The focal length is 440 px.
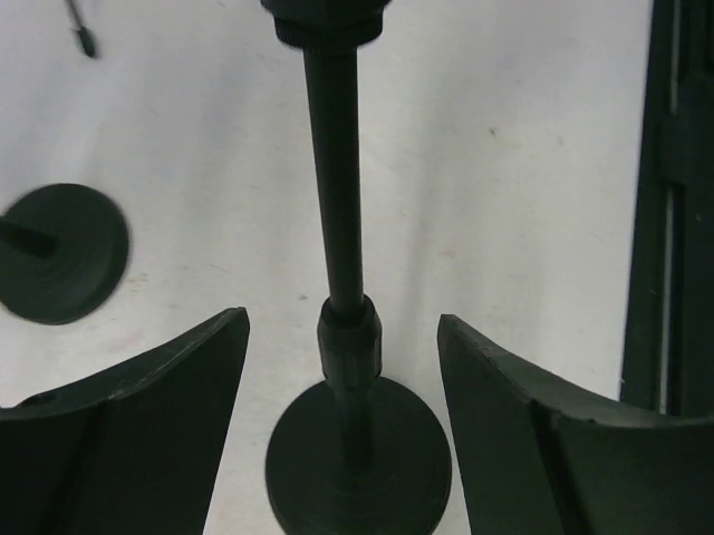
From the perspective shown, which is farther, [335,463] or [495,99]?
[495,99]

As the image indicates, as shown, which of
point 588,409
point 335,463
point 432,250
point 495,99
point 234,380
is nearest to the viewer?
point 588,409

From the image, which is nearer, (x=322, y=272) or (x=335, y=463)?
(x=335, y=463)

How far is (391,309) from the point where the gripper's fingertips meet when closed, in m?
0.163

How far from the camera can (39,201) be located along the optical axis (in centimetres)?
33.4

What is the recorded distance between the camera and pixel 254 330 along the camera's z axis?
1.030 ft

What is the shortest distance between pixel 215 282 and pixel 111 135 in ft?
0.519

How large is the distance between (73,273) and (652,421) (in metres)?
0.359

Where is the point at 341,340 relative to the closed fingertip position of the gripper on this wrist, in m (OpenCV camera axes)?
(0.001, 0.006, 0.001)

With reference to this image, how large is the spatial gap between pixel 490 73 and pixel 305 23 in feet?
0.993

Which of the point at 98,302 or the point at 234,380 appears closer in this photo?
the point at 234,380

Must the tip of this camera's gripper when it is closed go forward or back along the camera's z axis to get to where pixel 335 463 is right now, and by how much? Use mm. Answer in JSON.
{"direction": "forward", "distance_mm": 103}

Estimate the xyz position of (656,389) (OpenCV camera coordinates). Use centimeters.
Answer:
(20.2, 7.8, 28.9)

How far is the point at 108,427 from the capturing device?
69 mm

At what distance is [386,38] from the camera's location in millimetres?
356

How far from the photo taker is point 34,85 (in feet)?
1.222

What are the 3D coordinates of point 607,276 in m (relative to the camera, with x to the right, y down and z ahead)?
(0.176, 0.003, 0.303)

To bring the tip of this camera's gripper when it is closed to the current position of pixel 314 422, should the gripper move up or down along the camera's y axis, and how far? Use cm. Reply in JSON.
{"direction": "down", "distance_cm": 7.5}

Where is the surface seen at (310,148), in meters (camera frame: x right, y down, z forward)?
(-0.034, -0.096, 0.340)

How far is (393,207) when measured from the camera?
32.5cm

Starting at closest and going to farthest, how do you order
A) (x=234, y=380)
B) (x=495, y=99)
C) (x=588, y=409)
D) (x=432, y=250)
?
1. (x=588, y=409)
2. (x=234, y=380)
3. (x=432, y=250)
4. (x=495, y=99)

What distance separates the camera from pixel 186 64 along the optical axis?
0.366m

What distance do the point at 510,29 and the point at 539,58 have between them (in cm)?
3.4

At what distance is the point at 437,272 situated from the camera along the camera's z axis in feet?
1.026

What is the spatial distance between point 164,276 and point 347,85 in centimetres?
27.5

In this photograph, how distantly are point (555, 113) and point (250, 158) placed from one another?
0.776ft

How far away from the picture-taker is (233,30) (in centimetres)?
36.9
